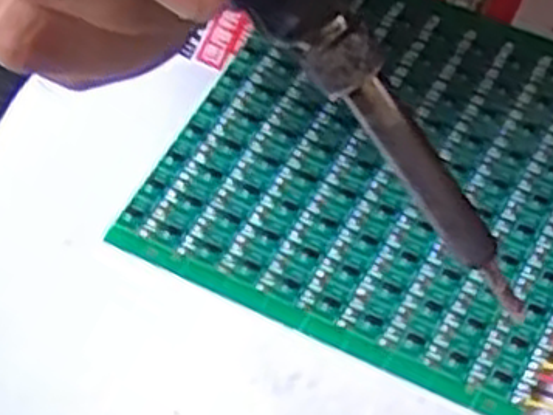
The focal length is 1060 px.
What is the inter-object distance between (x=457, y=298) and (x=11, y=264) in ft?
0.325

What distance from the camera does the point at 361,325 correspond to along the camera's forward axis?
22.3 cm

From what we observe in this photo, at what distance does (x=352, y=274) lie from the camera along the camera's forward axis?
0.230 metres

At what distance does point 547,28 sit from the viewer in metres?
0.258

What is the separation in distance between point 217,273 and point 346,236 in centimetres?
2.9

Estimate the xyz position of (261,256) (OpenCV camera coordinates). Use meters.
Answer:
(-0.003, 0.011, 0.236)

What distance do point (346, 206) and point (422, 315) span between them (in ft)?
0.106

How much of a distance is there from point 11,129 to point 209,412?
89mm

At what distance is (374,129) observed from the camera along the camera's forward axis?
0.188 m

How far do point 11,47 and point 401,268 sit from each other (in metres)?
0.091

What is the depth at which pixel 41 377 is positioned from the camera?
0.760ft

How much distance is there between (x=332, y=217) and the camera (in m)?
0.239

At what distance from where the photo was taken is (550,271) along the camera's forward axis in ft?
0.729

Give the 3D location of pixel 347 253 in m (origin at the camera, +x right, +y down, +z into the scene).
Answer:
(0.016, 0.010, 0.233)

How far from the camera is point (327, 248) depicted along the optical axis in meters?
0.235

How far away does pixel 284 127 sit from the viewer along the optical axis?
252 millimetres

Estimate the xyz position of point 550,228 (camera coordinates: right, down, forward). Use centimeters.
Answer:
(6.0, 0.4, 22.8)
